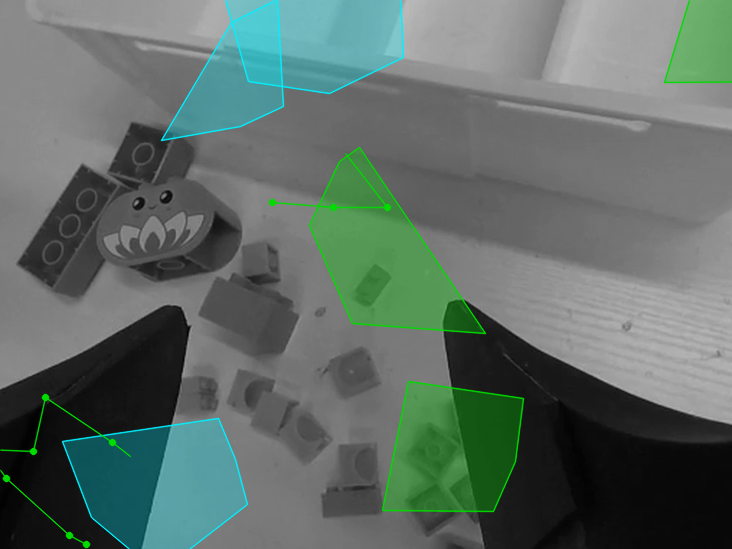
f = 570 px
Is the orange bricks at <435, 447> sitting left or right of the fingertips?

Right.

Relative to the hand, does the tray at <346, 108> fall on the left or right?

Right.

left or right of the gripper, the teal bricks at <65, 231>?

Left.

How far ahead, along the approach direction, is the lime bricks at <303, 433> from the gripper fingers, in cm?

0.9 cm.

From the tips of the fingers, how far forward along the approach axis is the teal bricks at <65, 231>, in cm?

11.3 cm.

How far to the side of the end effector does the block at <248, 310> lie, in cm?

Left by 3.0 cm.

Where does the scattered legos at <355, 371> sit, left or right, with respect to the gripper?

Right.

